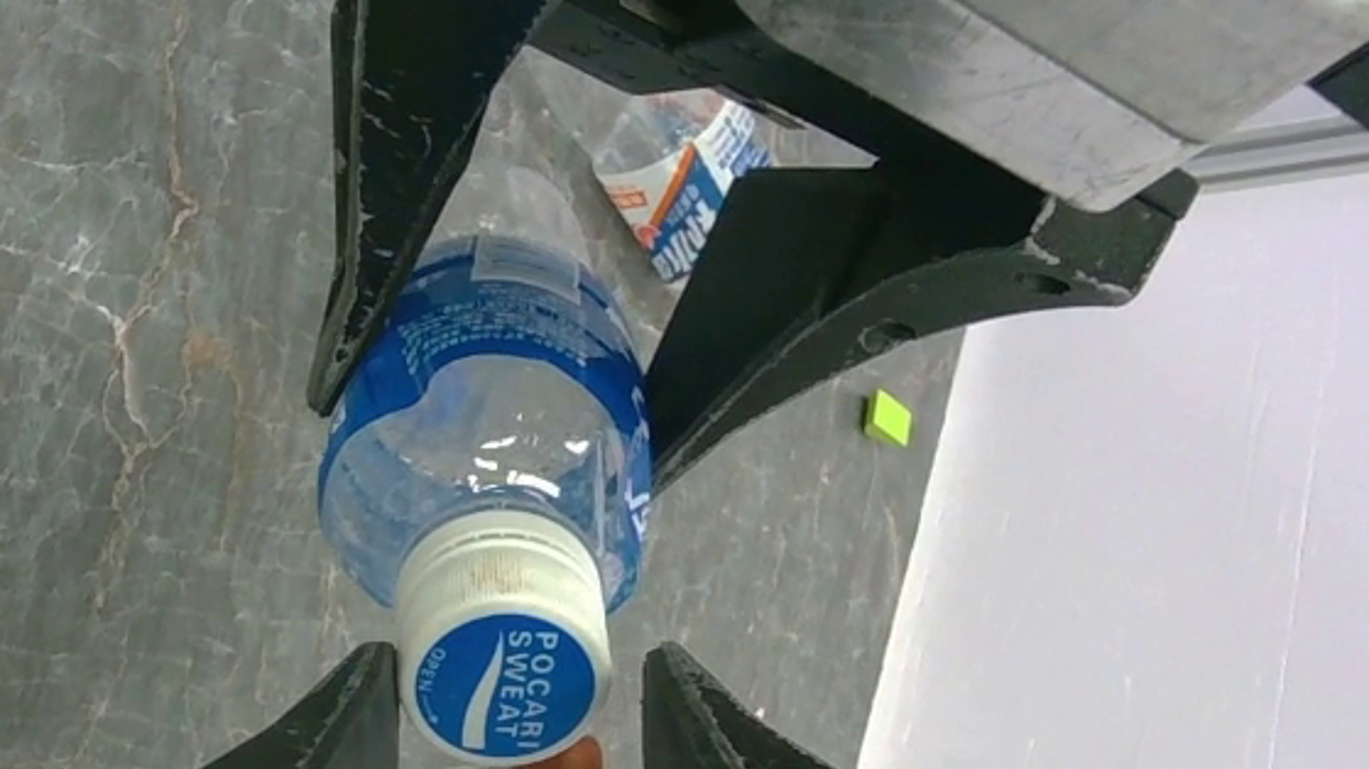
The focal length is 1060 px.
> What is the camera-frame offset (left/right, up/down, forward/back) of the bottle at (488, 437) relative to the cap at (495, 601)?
0.2 centimetres to the left, 2.4 centimetres up, 2.9 centimetres forward
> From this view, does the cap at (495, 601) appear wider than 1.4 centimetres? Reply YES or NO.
YES
